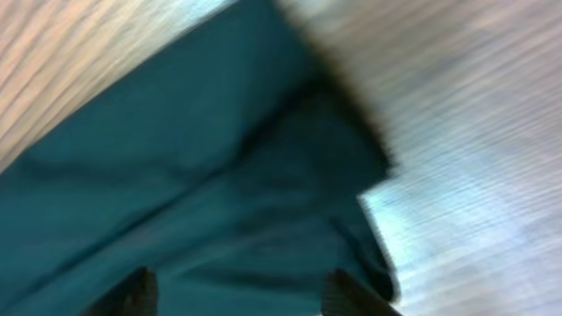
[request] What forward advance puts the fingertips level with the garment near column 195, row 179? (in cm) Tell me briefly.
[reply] 9.1cm or so.
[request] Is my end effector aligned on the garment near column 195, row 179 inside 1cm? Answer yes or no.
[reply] no
